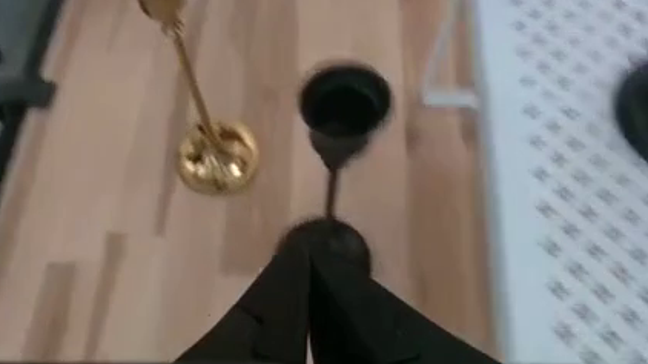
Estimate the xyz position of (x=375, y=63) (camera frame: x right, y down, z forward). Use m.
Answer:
(0.042, -0.101, 0.435)

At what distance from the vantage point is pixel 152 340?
0.332 meters

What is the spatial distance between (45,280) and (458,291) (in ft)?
0.971

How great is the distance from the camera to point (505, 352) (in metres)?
0.190

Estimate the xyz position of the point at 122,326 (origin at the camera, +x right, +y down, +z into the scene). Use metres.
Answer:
(-0.141, 0.101, 0.335)

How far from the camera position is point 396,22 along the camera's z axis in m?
0.455

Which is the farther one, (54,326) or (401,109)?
(401,109)

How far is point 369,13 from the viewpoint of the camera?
460 mm

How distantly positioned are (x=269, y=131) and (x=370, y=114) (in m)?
0.243

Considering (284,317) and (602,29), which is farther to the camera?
(602,29)

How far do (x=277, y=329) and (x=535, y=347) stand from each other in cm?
15.2

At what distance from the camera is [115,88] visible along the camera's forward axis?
0.421 meters

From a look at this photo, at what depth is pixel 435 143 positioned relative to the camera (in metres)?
0.403

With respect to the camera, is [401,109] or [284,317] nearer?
[284,317]

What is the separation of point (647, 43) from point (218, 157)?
26.9 cm

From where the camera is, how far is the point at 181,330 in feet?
1.099

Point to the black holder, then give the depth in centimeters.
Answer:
[344, 106], 17.0 centimeters

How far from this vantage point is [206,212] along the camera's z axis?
0.373 m
